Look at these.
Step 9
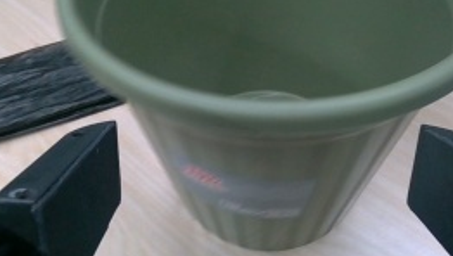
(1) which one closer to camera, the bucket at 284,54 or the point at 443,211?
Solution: The point at 443,211, I think.
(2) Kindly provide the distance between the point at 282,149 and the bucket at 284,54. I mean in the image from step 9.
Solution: Close to 0.188 m.
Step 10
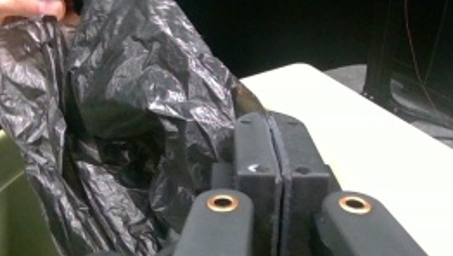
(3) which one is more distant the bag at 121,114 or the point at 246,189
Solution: The bag at 121,114, it's more distant.
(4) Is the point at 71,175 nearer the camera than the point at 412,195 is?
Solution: yep
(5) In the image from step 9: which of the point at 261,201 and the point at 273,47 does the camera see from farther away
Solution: The point at 273,47, I'd say.
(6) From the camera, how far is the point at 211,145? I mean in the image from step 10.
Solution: Maybe 0.133 m.
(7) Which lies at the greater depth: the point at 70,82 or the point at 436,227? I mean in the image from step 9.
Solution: The point at 70,82, I'd say.
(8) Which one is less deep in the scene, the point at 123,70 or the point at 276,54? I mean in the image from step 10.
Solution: The closer one is the point at 123,70.
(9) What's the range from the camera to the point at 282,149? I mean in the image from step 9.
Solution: Roughly 0.163 m from the viewpoint.
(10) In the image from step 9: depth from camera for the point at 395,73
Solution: Its depth is about 0.263 m.
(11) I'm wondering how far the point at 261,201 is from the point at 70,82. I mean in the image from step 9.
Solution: approx 0.283 m
